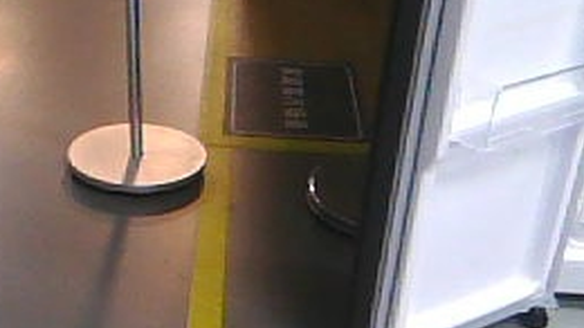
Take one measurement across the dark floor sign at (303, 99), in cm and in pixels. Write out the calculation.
True size: about 27.6 cm
Edge pixels: (230, 95), (356, 102)
Size in the image = sqrt((356 - 230)^2 + (102 - 95)^2) = 126 px
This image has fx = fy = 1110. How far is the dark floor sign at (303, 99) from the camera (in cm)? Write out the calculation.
Depth = focal length * true size / size in the image = 1110 * 27.6 / 126 = 243.1 cm
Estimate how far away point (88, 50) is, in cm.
270.2
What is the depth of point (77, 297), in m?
1.772
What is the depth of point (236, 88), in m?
2.520
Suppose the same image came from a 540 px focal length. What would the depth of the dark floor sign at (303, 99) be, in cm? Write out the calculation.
Depth = focal length * true size / size in the image = 540 * 27.6 / 126 = 118.3 cm
